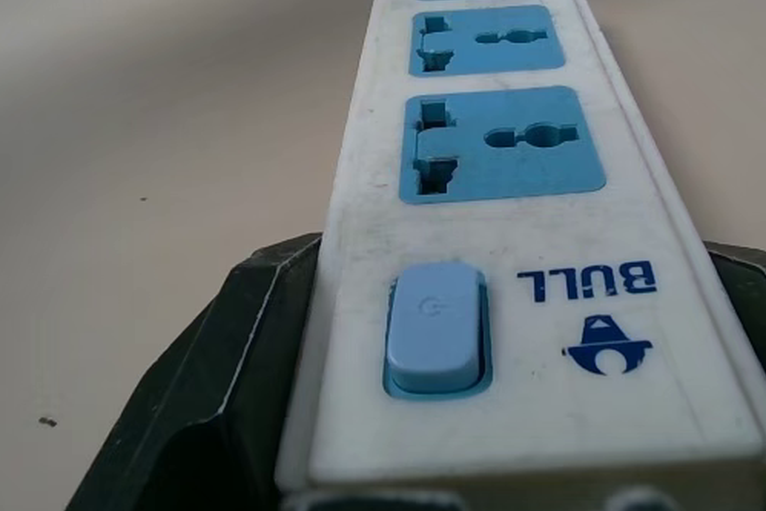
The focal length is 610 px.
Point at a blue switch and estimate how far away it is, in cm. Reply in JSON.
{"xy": [436, 350], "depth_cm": 6.8}
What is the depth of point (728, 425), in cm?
6.2
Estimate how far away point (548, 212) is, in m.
0.09
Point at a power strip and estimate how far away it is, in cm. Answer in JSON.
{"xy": [528, 346], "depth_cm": 7.1}
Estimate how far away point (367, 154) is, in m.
0.10
